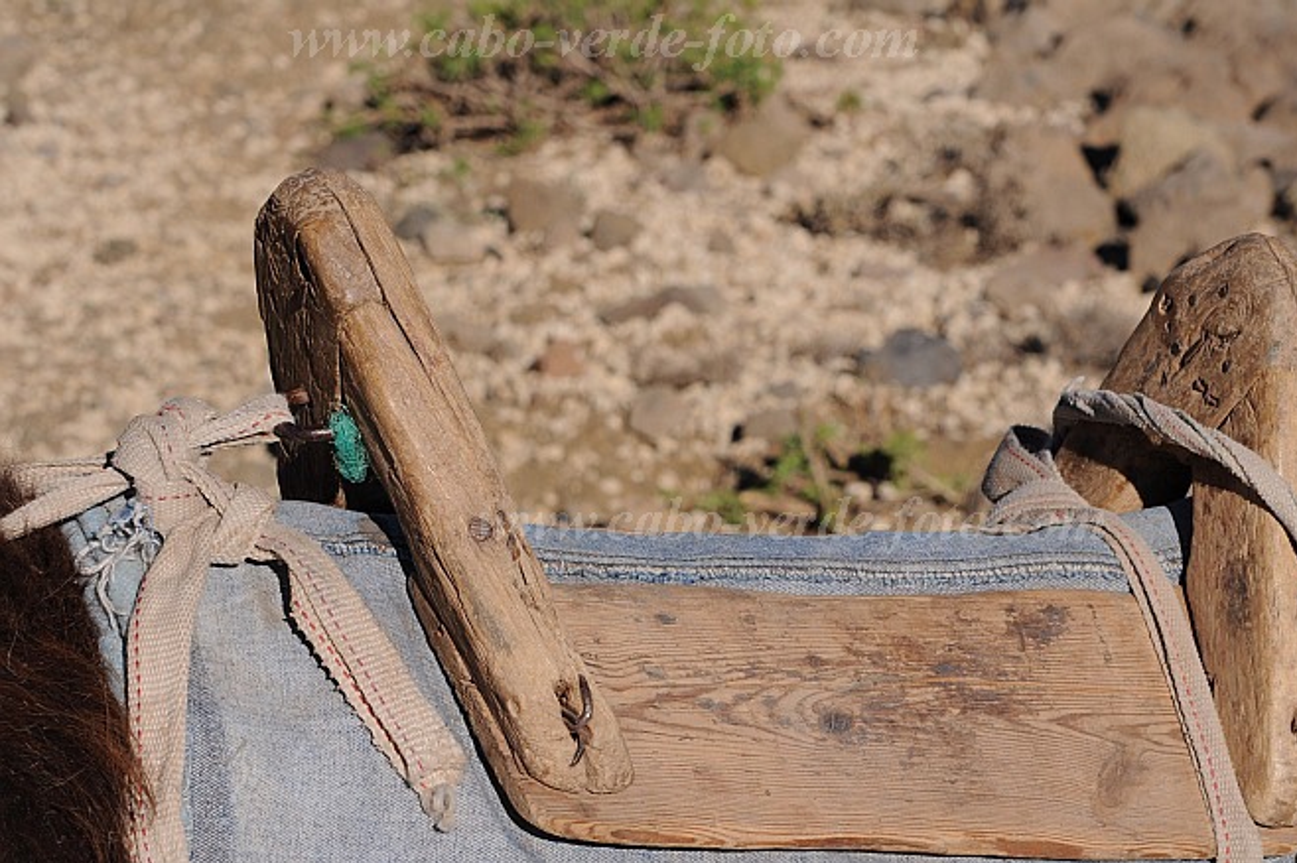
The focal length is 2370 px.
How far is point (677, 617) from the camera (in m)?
1.098
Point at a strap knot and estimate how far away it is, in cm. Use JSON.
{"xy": [190, 479], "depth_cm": 109.4}
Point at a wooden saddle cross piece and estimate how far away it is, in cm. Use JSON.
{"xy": [801, 661], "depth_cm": 109.4}
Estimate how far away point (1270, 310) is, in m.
1.141
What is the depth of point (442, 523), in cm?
102.4
